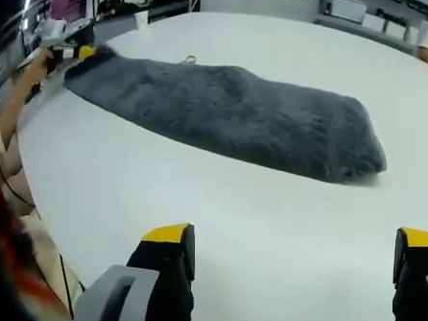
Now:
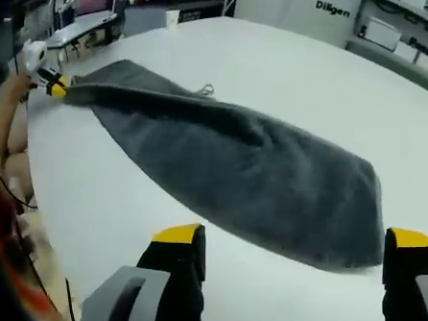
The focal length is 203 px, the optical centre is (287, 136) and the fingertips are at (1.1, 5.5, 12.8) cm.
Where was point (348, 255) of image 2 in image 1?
[348, 163]
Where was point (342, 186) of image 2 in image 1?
[330, 113]
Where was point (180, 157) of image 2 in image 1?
[173, 107]
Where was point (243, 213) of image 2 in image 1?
[239, 139]
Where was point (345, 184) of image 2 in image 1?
[333, 111]
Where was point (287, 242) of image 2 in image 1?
[286, 159]
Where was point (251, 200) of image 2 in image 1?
[246, 129]
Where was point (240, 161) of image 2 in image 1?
[229, 101]
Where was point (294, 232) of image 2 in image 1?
[291, 152]
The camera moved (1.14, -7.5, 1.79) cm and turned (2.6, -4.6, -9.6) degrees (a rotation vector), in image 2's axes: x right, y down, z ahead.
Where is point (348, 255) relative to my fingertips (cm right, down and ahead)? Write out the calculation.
Match in image 1: (348, 163)
Lens distortion: too large to triangulate
Depth ≈ 17.9 cm
Right of the camera ≈ 6.4 cm
Down from the camera ≈ 12.4 cm
Offset = (right, down, depth) - fingertips = (6.4, 12.4, 17.9) - (1.1, 5.5, 12.8) = (5.3, 6.9, 5.1) cm
Between the fingers? no
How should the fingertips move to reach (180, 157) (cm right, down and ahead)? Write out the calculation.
Match in image 1: (173, 107)
Lens distortion: too large to triangulate
Depth ≈ 23.0 cm
Right of the camera ≈ -13.4 cm
Down from the camera ≈ 2.6 cm
Offset = (right, down, depth) - fingertips = (-13.4, 2.6, 23.0) - (1.1, 5.5, 12.8) = (-14.5, -2.9, 10.2) cm
Between the fingers? no
